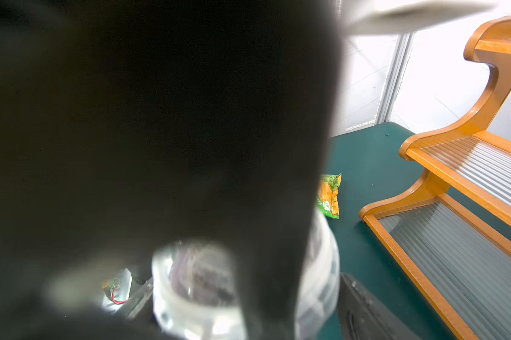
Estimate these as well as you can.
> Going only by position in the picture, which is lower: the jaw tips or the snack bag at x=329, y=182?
the jaw tips
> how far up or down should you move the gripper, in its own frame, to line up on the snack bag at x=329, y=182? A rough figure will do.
14 centimeters down
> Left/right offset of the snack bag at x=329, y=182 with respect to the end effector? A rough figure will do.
19 centimeters to the right
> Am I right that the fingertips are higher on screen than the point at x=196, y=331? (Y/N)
Y
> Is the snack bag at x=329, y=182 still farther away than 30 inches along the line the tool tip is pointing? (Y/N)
N
